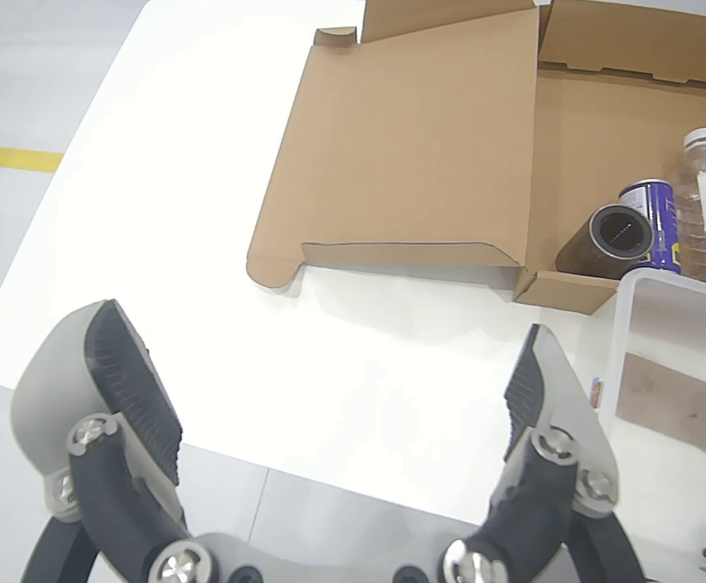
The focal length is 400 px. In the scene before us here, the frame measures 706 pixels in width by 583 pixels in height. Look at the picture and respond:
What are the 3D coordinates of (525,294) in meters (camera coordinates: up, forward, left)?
(-0.003, 0.365, -0.155)

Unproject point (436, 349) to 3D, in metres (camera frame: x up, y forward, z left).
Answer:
(-0.054, 0.376, -0.078)

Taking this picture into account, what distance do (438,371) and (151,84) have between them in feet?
1.747

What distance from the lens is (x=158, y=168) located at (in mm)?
480

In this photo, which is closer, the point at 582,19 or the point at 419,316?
the point at 419,316

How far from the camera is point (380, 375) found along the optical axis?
0.372 meters

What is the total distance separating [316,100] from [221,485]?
37.36 inches

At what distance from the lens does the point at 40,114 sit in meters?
1.641

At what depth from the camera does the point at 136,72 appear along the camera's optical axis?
1.781 feet

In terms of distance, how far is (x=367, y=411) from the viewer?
0.362m

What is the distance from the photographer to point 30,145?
157.9 cm

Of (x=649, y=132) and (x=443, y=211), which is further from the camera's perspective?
(x=649, y=132)

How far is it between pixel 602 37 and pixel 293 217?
1.271ft

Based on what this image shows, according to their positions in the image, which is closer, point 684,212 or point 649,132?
point 684,212

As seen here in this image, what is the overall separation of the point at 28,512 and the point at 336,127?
1.429 m

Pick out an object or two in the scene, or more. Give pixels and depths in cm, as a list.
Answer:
- blue can [649, 215]: 35.8 cm
- bin [636, 286]: 29.7 cm
- dark cylinder [613, 238]: 34.3 cm

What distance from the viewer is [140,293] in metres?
0.423

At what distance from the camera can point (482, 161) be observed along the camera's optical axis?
1.235 ft
